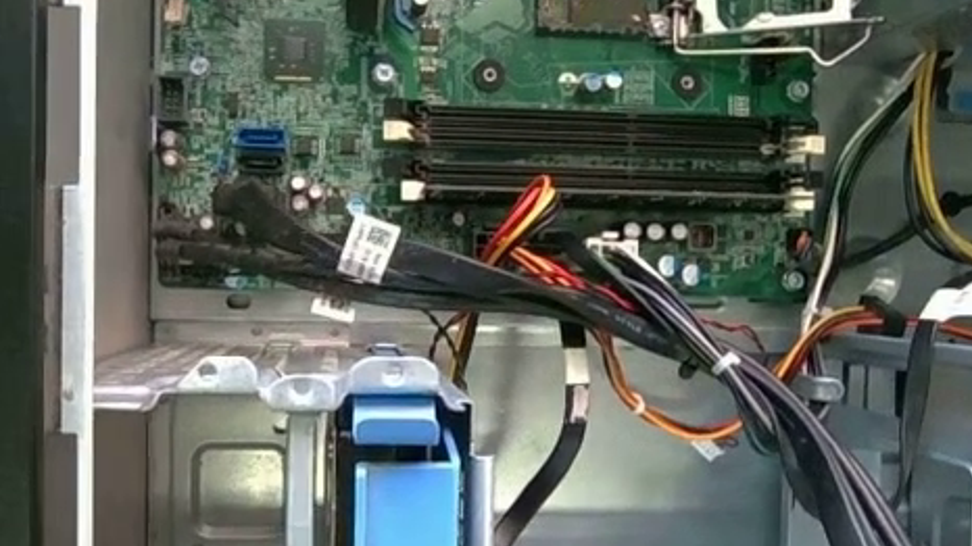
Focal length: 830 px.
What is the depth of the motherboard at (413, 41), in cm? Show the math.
Real size ≈ 22.4 cm
Edge pixels: (157, 40), (771, 44)
Size in pixels = √((771 − 157)² + (44 − 40)²) = 614 px
Depth = focal length × real size / size in pixels = 830 × 22.4 / 614 = 30.3 cm
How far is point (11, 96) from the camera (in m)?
0.14
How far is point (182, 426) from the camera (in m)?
0.31
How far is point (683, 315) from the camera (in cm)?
25.0
